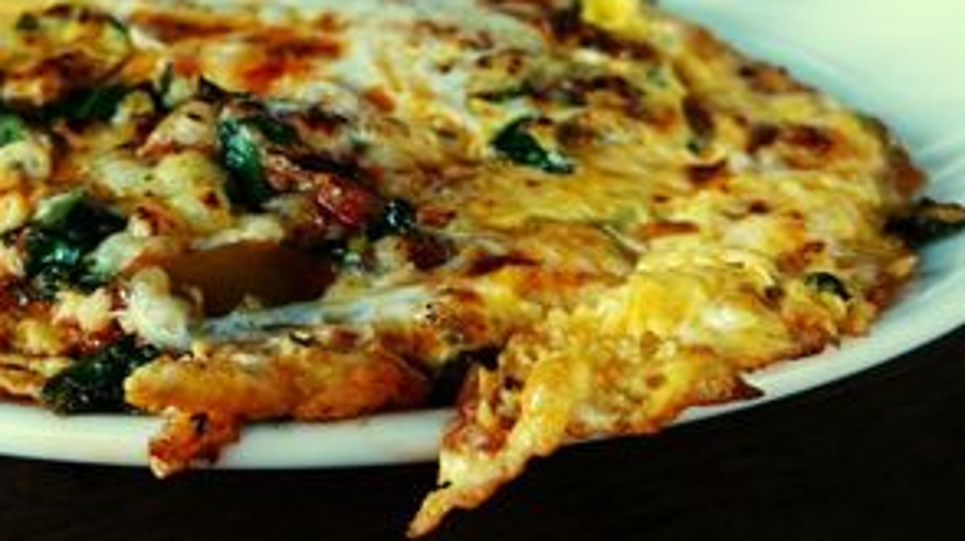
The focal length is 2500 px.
Input: How far is the cooked vegetable piece @ <96, 378> from where the picture was taken? Roughly is fine.
Output: Roughly 34 cm from the viewpoint.
